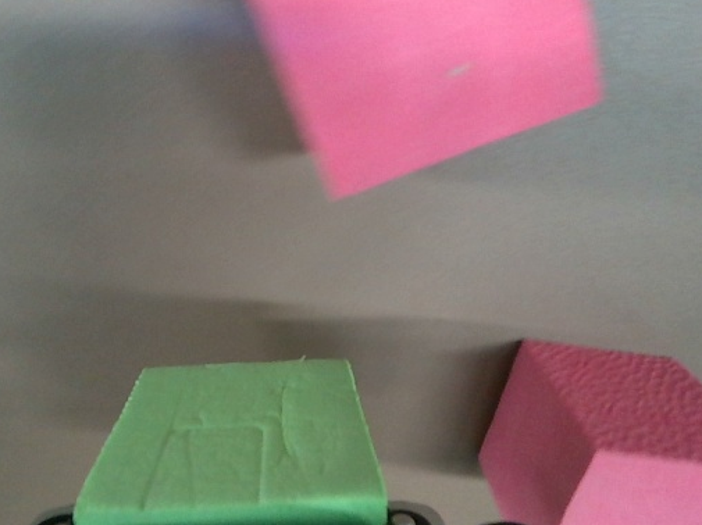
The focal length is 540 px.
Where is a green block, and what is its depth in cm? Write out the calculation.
Position in the image: (235, 488)
Edge pixels: (86, 481), (382, 481)
Apparent size = 382 - 86 = 296 px
Real size: about 5.9 cm
Distance from the camera = focal length * real size / apparent size = 540 * 5.9 / 296 = 10.8 cm
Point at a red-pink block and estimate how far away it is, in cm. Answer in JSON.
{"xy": [602, 449], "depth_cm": 14.8}
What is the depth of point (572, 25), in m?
0.104
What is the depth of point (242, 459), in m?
0.111
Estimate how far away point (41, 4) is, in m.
0.163
